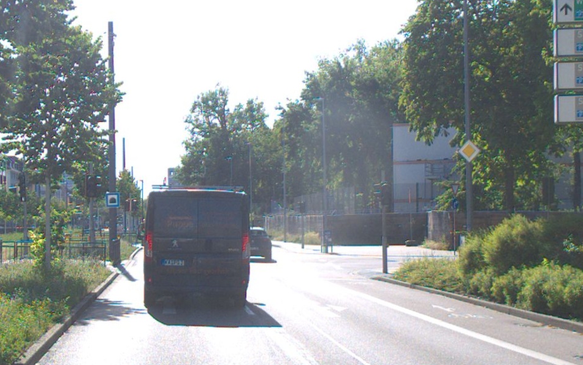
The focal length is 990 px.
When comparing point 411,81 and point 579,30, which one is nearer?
point 579,30

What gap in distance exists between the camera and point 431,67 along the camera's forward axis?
95.4 ft

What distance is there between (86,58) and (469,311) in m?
12.1

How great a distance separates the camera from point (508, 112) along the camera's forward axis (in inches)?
1081

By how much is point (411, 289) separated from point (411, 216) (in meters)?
45.2

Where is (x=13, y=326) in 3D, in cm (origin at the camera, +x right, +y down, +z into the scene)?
(-344, 171, 1197)

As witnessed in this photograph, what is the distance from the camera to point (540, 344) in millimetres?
13799

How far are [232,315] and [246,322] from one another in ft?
4.64

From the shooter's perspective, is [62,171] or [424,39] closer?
[62,171]

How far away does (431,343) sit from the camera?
44.9 ft

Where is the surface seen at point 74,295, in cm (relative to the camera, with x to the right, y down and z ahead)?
(-410, 204, 1838)

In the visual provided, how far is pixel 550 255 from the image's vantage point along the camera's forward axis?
23.6m

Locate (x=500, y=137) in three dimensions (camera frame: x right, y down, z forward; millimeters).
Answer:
(5664, -1165, 27810)

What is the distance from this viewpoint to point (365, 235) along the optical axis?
234ft

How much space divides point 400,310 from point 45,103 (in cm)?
1050

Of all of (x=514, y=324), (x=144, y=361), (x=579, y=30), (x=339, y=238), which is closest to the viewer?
(x=144, y=361)

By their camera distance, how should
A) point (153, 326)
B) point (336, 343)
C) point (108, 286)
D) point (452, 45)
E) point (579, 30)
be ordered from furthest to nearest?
point (452, 45) → point (108, 286) → point (579, 30) → point (153, 326) → point (336, 343)

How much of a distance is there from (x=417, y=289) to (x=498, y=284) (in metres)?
4.63

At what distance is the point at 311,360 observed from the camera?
11.5m

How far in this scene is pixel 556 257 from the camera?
2084 centimetres

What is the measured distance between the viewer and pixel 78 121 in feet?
80.9

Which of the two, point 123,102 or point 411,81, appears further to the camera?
point 411,81

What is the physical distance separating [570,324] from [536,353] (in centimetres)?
441
